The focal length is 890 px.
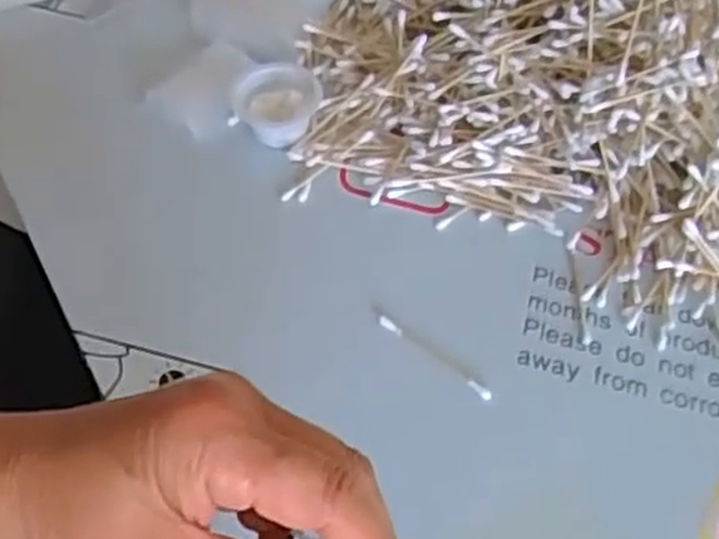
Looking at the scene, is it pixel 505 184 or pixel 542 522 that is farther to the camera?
pixel 505 184

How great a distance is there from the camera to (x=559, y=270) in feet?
1.69

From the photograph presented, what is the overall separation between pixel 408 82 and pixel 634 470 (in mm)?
266

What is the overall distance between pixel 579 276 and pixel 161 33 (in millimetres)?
315

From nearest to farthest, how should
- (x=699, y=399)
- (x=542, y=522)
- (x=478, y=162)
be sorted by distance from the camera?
(x=542, y=522) → (x=699, y=399) → (x=478, y=162)

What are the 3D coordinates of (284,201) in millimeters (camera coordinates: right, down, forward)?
(-44, -40, 531)

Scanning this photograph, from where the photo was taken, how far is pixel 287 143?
0.55 metres

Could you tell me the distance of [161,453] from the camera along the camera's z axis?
0.797 ft

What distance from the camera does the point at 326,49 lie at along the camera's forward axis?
0.59 meters

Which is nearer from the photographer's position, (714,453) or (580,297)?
(714,453)

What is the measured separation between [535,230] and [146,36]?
280 mm

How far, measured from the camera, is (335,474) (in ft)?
0.83

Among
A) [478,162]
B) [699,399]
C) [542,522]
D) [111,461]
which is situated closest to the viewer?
[111,461]

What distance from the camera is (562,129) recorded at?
0.54 metres

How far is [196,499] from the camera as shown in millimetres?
248

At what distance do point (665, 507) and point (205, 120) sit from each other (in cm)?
34.3

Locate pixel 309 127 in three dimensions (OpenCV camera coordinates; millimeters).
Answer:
(-30, -87, 546)

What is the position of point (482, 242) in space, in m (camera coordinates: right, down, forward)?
(0.072, -0.016, 0.523)

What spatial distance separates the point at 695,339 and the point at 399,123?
0.22 m

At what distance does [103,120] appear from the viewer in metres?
0.55

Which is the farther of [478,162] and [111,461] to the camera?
[478,162]

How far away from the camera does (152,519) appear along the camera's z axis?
248mm

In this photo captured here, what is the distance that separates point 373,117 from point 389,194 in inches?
2.18
